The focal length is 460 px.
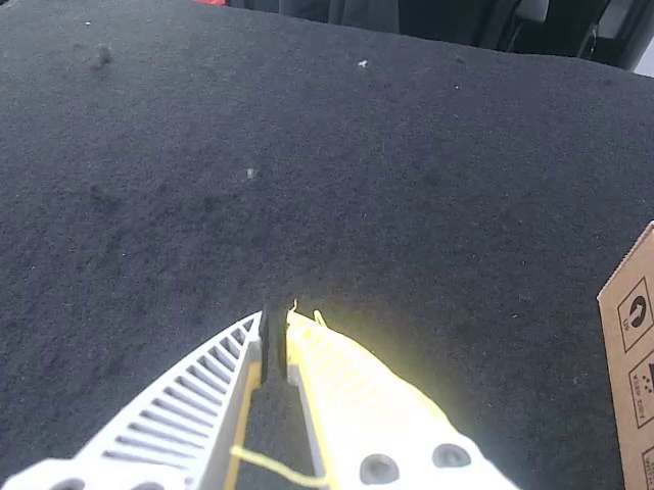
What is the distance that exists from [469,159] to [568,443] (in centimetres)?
19.8

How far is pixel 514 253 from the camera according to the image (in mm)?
284

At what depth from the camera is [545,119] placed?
372 millimetres

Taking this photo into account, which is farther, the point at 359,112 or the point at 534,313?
the point at 359,112

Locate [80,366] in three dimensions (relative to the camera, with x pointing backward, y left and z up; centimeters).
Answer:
(-23.2, 11.7, -6.4)

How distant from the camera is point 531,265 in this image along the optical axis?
0.28m

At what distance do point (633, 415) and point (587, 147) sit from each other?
0.21 metres

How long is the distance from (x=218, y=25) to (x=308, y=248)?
1.022ft

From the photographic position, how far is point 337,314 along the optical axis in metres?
0.25

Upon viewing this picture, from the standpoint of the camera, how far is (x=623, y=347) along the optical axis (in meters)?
0.23

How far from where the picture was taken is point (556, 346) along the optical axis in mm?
244

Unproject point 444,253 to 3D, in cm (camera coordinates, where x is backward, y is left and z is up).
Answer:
(-28.3, -7.8, -0.9)

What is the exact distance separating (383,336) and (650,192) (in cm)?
22.5

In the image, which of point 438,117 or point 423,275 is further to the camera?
point 438,117

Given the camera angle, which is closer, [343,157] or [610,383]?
[610,383]

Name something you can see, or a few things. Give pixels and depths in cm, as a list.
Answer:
- black table (308, 153): 34.2 cm

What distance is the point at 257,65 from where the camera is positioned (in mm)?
423

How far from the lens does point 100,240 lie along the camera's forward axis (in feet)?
0.94
